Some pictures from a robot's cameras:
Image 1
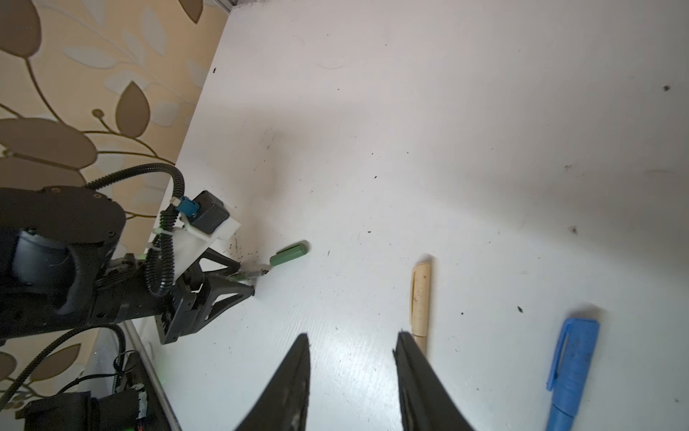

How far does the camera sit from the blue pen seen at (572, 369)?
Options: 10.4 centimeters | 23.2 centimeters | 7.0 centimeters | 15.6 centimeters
15.6 centimeters
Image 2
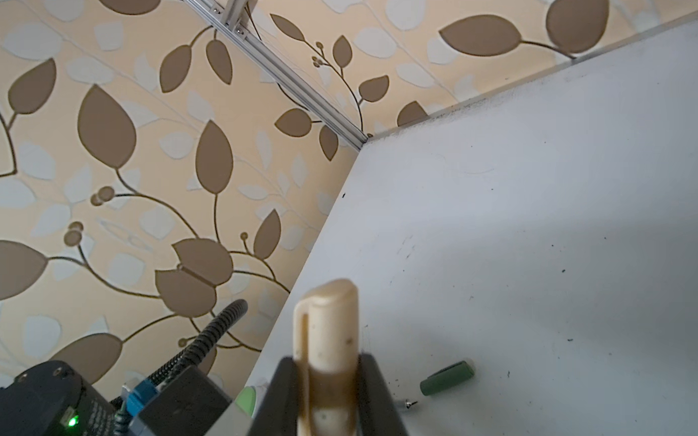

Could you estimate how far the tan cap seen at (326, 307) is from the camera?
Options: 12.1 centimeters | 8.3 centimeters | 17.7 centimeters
8.3 centimeters
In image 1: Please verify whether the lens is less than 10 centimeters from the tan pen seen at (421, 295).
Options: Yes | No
No
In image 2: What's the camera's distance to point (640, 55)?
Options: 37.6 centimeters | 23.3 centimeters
37.6 centimeters
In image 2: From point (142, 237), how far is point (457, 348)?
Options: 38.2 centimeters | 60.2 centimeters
60.2 centimeters
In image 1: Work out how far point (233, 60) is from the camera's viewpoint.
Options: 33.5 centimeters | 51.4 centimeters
51.4 centimeters
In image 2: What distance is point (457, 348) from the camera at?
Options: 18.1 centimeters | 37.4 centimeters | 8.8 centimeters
37.4 centimeters
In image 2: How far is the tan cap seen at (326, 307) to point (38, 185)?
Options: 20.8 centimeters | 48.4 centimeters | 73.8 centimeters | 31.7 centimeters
73.8 centimeters
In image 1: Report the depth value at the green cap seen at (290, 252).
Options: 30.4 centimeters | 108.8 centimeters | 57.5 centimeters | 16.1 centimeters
30.4 centimeters
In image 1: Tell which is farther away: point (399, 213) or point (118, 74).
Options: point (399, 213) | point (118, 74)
point (118, 74)
